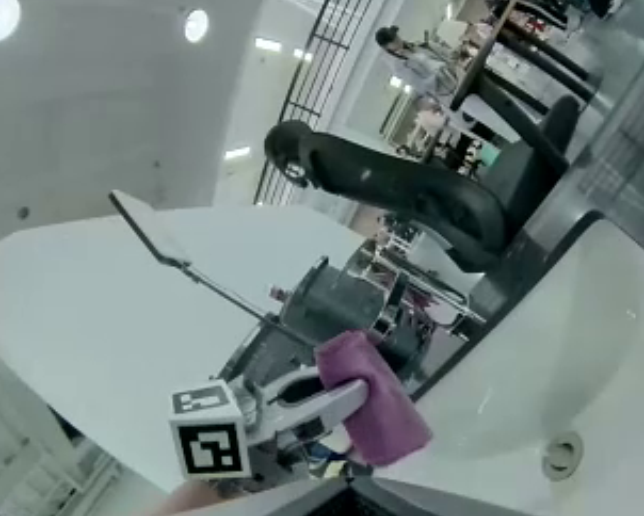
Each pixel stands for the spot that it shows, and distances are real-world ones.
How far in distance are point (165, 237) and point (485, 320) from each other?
1.373 m

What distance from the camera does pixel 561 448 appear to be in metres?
0.279

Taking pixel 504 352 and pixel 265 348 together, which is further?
pixel 265 348

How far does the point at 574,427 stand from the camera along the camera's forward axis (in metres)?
0.280

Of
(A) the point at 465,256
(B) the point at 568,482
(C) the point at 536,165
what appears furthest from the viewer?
(A) the point at 465,256

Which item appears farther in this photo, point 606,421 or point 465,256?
point 465,256

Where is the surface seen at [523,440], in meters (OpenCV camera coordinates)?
(0.263, 0.229, 0.329)

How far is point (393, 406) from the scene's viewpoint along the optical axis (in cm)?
29.9

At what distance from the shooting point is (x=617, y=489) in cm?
18.7

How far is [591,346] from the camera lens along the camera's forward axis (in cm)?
27.4

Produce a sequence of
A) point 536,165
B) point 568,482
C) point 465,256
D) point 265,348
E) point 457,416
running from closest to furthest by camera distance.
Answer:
point 568,482
point 457,416
point 536,165
point 465,256
point 265,348

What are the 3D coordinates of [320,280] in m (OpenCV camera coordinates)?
(-0.009, 0.153, 2.248)

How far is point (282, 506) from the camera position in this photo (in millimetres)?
71

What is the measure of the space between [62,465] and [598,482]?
3.774 m

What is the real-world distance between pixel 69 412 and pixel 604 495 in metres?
1.483

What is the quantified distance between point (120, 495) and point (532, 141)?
4462mm

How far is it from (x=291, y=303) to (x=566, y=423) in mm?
1888

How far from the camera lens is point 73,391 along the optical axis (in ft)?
3.399

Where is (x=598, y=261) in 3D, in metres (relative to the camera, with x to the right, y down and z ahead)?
(0.259, -0.007, 0.248)

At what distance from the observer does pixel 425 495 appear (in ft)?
0.243

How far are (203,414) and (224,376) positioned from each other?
115.1 centimetres

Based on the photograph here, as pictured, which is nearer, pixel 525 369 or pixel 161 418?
pixel 525 369

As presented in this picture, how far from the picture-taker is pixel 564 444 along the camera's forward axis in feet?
0.916
